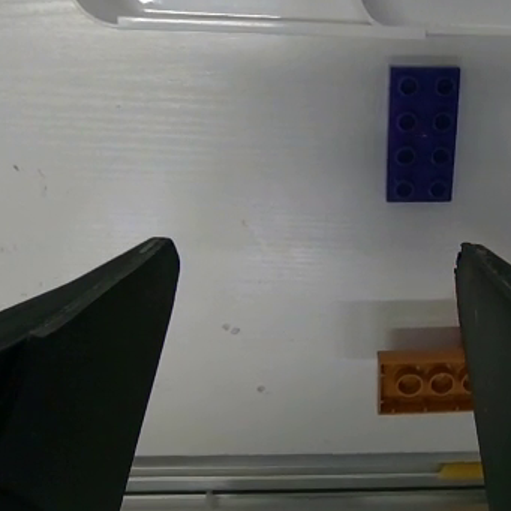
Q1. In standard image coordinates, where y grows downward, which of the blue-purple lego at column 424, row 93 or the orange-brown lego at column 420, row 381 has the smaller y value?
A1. the blue-purple lego

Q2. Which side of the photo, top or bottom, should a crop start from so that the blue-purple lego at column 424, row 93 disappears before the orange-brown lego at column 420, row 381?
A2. top

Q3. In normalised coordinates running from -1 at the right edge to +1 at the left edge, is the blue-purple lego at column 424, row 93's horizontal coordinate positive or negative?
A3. negative

